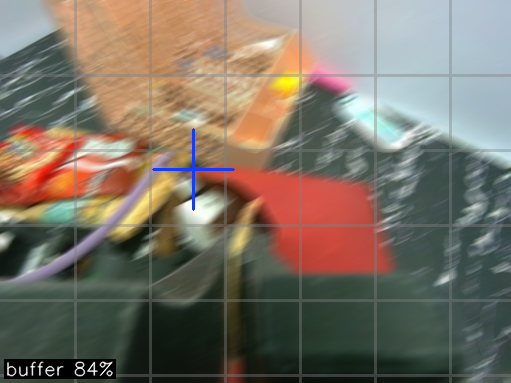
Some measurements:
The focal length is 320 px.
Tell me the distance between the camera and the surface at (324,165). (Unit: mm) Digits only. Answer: 587
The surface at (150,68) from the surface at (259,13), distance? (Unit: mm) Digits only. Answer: 311
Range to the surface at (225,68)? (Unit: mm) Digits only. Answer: 587
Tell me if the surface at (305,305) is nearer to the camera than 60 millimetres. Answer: yes
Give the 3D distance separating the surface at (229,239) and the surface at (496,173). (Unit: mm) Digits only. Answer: 674
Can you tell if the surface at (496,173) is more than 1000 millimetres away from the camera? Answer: no
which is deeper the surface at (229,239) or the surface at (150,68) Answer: surface at (150,68)
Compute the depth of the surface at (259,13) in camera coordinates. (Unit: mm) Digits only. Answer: 702
